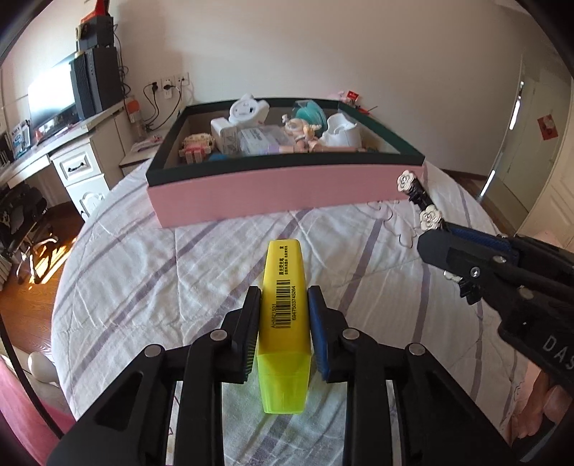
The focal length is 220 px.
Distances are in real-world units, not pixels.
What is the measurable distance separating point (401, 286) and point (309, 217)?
0.100m

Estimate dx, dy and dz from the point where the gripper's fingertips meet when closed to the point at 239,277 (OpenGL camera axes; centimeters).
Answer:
(-3.0, 0.6, -2.2)

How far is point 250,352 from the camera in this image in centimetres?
8.0

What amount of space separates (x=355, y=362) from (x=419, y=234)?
174mm

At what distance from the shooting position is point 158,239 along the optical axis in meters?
0.171

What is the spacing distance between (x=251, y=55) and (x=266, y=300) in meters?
1.348

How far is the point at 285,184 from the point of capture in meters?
0.184

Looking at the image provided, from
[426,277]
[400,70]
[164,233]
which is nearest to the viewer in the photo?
[426,277]

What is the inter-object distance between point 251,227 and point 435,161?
2.304m

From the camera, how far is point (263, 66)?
0.998 metres

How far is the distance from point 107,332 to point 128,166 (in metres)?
1.097

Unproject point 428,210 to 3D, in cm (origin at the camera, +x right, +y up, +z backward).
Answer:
(8.6, 1.5, -10.9)

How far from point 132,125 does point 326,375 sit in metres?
1.407

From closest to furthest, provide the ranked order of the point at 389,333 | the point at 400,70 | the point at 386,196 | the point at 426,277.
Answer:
1. the point at 389,333
2. the point at 426,277
3. the point at 386,196
4. the point at 400,70

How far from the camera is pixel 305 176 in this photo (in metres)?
0.182

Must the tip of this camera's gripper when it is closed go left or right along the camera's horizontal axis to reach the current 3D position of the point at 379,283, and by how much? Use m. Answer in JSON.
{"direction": "right", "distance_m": 0.074}

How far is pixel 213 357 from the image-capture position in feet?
0.222

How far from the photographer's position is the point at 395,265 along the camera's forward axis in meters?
0.165

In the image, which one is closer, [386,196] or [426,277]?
[426,277]

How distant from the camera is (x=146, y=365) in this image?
58mm

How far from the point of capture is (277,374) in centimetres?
8.6

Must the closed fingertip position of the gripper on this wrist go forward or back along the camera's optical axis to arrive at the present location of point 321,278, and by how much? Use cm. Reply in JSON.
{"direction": "forward", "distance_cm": 2.5}

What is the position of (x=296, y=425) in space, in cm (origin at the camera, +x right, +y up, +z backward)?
(0.8, -10.1, -8.5)

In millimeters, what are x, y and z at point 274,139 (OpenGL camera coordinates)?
(-8, 111, -239)

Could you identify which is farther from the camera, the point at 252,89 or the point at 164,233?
the point at 252,89

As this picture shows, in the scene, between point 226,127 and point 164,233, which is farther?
point 226,127

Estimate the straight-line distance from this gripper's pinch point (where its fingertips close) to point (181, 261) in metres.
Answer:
0.084
